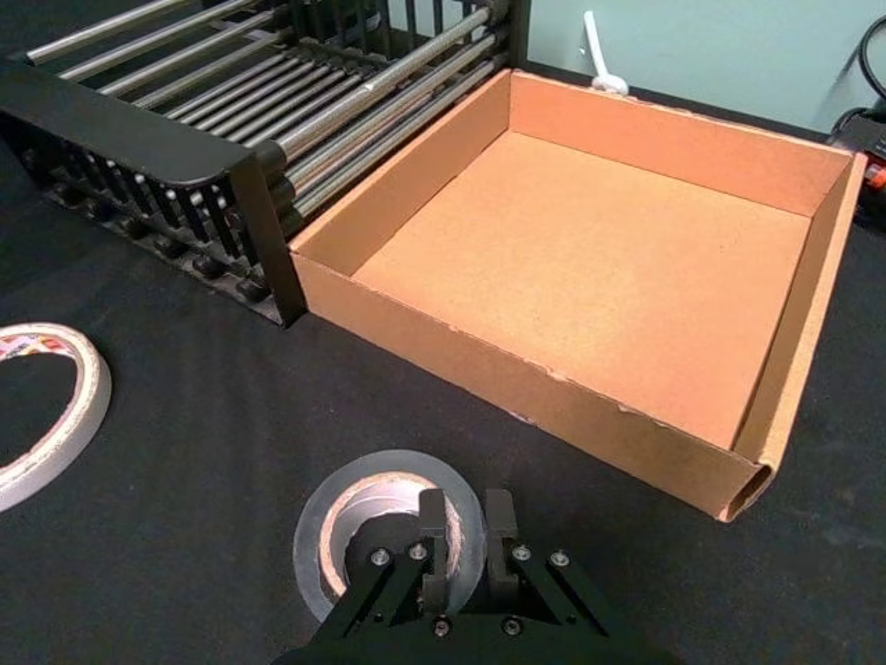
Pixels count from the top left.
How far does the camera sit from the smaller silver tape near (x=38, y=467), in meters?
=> 0.206
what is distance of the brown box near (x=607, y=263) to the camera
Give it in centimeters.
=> 28.0
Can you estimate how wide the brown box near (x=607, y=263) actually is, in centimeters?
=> 20.1
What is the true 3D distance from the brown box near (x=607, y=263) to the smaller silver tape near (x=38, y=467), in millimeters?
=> 264
